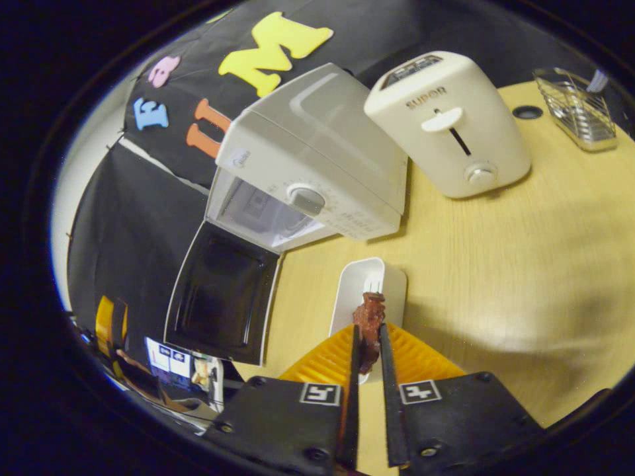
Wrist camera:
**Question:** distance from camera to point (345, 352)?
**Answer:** Estimated at 9.9 centimetres.

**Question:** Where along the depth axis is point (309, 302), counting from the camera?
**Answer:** The camera is 38.1 centimetres from point (309, 302).

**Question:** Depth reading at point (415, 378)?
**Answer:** Close to 6.6 centimetres.

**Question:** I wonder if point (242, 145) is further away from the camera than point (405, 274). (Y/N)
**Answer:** N

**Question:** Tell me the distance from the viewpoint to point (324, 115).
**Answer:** It's roughly 21.5 centimetres from the lens.

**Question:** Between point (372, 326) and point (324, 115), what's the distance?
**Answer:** Around 25.0 centimetres.

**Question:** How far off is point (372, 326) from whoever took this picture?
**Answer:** Looks like 12.8 centimetres.

